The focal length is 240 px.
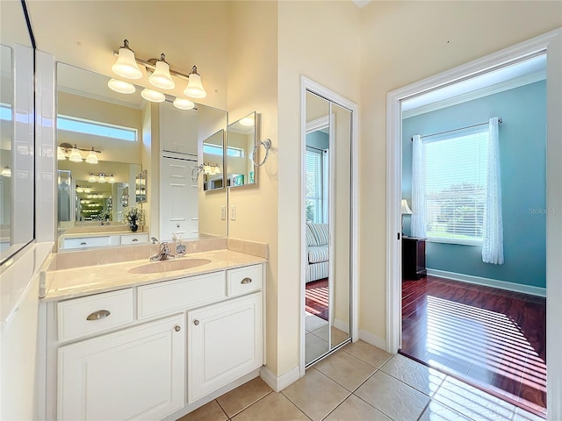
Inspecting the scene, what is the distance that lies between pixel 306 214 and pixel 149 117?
134 centimetres

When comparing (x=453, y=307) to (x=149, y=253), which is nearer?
(x=149, y=253)

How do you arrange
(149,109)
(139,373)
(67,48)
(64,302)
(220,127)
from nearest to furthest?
(64,302)
(139,373)
(67,48)
(149,109)
(220,127)

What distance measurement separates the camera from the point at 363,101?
2.22m

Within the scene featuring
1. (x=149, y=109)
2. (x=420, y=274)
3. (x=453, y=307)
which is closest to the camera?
(x=149, y=109)

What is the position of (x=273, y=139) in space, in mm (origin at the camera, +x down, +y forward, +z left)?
(-486, 1647, 51)

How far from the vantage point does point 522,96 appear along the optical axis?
11.0ft

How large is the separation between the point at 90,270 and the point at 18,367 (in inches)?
31.8

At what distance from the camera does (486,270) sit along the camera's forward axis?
3686mm

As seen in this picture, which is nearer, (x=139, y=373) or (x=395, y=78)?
(x=139, y=373)

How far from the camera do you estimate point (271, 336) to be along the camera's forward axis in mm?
1647

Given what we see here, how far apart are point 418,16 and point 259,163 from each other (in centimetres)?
170

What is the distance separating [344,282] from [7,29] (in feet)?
8.07

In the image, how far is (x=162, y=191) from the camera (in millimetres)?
1830

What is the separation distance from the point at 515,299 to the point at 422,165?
93.2 inches

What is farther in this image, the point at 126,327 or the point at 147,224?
the point at 147,224

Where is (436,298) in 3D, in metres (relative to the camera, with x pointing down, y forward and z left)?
(1.18, 3.20, -2.08)

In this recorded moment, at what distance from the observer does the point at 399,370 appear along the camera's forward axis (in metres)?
1.79

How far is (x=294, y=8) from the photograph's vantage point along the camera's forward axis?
1.69 metres

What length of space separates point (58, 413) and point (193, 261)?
914mm

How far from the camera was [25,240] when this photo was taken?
1113 millimetres

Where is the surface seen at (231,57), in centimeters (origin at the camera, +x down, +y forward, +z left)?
(-131, 204, 42)

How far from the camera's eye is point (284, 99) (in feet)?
5.37
